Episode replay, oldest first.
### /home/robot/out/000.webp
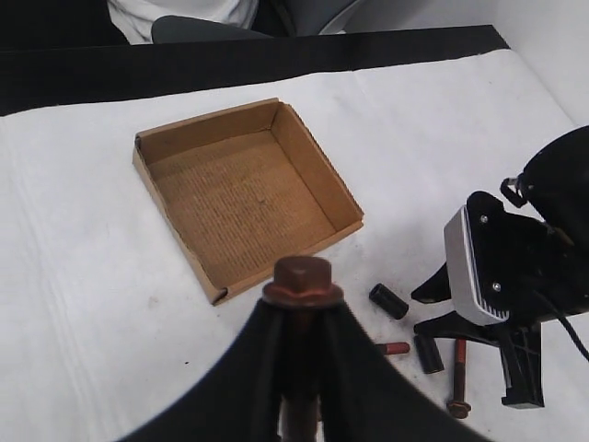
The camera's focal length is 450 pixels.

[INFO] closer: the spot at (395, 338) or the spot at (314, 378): The spot at (314, 378)
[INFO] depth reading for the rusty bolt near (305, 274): 107mm
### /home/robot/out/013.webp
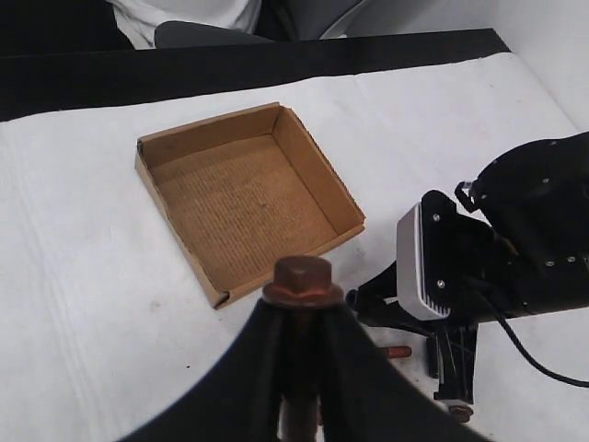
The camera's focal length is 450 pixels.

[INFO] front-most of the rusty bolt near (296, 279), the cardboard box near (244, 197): The rusty bolt
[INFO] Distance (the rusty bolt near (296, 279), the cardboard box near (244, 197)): 328mm
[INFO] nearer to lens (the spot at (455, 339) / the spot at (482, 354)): The spot at (455, 339)
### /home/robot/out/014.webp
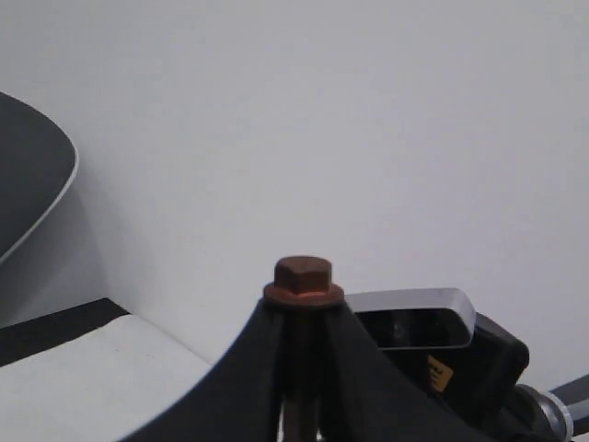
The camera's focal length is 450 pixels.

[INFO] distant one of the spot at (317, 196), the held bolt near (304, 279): The spot at (317, 196)
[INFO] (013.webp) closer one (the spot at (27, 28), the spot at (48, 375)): The spot at (48, 375)
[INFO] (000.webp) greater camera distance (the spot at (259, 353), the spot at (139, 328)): The spot at (139, 328)
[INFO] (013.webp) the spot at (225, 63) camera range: 512mm
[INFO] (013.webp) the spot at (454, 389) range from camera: 309mm
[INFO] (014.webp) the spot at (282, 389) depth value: 110mm
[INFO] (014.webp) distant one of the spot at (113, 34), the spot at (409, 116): The spot at (113, 34)
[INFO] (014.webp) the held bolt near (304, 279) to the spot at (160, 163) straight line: 731mm
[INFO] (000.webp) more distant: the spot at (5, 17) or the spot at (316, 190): The spot at (5, 17)
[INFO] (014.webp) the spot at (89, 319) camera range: 758mm
